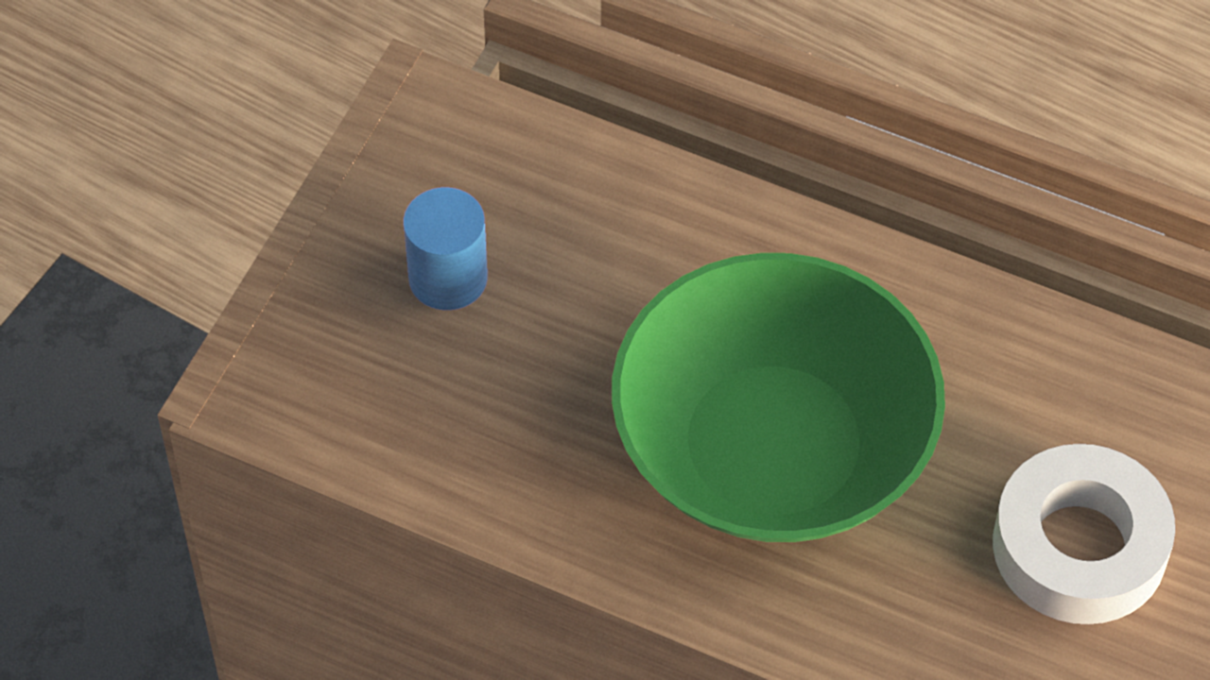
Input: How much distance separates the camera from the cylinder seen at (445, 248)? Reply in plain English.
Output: Approximately 112.3 cm.
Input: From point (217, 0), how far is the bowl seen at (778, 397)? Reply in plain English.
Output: I get 198.2 cm.
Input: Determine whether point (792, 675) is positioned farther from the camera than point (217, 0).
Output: No.
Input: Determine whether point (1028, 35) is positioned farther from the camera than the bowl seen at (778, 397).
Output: Yes.
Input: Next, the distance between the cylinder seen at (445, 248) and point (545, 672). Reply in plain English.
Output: It comes to 16.1 cm.
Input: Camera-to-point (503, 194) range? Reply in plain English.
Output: Estimated at 118.0 cm.
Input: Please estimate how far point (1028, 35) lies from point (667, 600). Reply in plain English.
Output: It comes to 199.7 cm.
